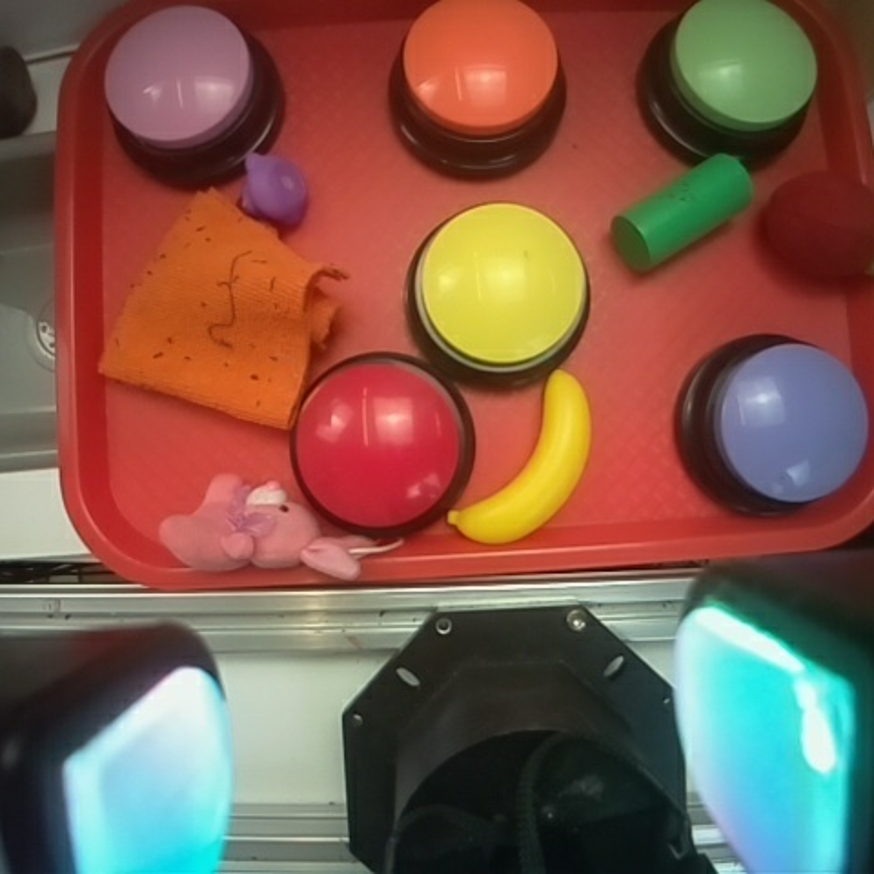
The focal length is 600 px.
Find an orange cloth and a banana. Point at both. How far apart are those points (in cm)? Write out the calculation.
Orange cloth: at (219, 315), depth ≈ 26.8 cm
Banana: at (528, 470), depth ≈ 28.2 cm
Difference in the image plane ≈ 15.7 cm
Depth difference = 28.2 − 26.8 = 1.4 cm
Straight-line distance = √(difference in the image plane² + depth difference²) = √(15.7² + 1.4²) = 15.8 cm
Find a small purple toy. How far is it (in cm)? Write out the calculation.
Location: (274, 188)
Edge pixels: (243, 187), (308, 195)
Size in pixels = √((308 − 243)² + (195 − 187)²) = 65 px
Physical size ≈ 3.1 cm
Depth = focal length × physical size / size in pixels = 600 × 3.1 / 65 = 28.6 cm
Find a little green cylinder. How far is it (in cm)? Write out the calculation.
Location: (683, 213)
Edge pixels: (619, 252), (747, 172)
Size in pixels = √((747 − 619)² + (252 − 172)²) = 151 px
Physical size ≈ 7.0 cm
Depth = focal length × physical size / size in pixels = 600 × 7.0 / 151 = 27.8 cm
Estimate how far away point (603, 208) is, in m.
0.301
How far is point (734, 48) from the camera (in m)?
0.272
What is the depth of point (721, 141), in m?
0.287
